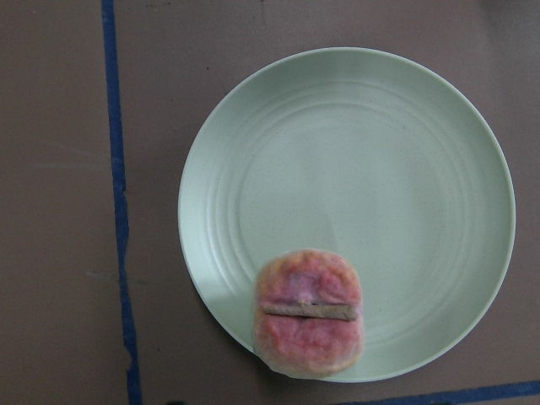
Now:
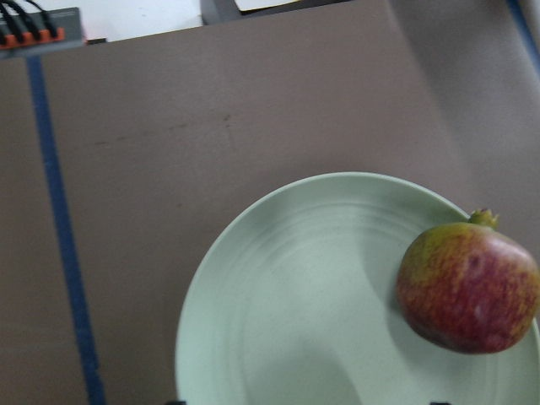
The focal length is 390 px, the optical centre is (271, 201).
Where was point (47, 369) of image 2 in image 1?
[87, 184]
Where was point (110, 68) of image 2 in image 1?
out of view
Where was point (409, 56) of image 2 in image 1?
out of view
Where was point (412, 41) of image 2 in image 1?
out of view
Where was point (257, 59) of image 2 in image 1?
out of view
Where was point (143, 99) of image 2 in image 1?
out of view
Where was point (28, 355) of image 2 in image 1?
[74, 171]
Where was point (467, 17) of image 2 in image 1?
out of view
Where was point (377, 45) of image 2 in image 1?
out of view
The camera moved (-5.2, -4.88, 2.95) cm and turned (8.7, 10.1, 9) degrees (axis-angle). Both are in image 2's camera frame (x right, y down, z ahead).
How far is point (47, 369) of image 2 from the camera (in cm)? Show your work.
Match in image 1: (87, 184)
Lens distortion: small
With the camera's turn undone = (87, 184) rotated by (-8.7, -10.1, -9) degrees = (-4, 283)
Parallax in y = 283 - 369 = -86 px
Pixels from centre = 283 - 201 = 82 px
Depth = (focal length × move down - pixels from centre × move ahead) / parallax = (390 × (-4.88) - 82 × 2.95) / (-86) = (-1903.2 - 241.9) / (-86) = -2145.1 / (-86) = 24.9 cm
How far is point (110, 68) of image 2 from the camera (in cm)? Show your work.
Match in image 1: out of view, so can't triangulate
Depth ≈ 29.7 cm
